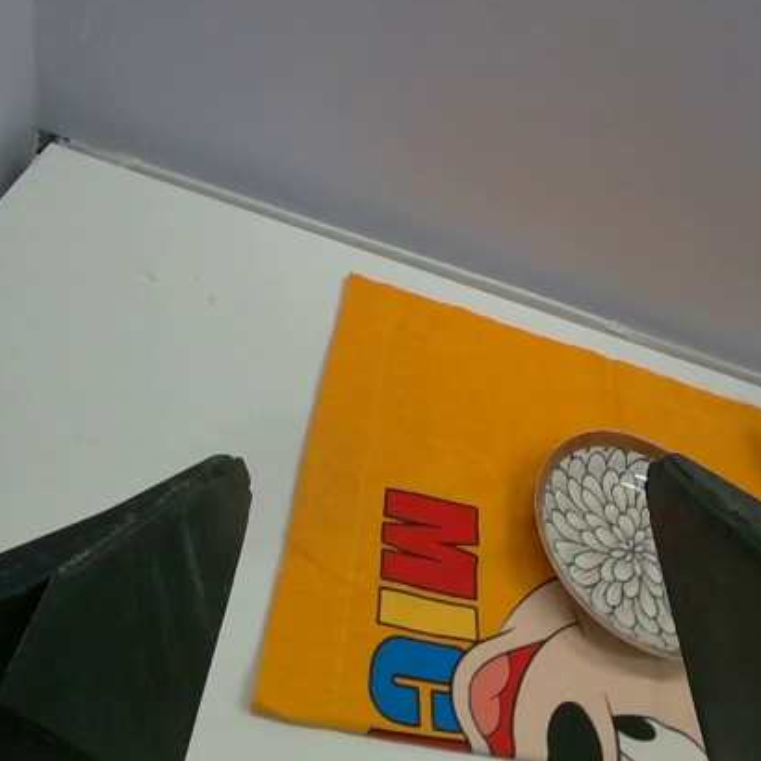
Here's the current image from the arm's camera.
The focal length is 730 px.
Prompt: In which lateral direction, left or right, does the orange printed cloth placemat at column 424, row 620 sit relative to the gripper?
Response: left

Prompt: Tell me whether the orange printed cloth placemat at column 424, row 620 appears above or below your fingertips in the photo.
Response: below

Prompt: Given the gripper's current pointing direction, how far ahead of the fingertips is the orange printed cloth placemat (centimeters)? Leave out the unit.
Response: 10.2

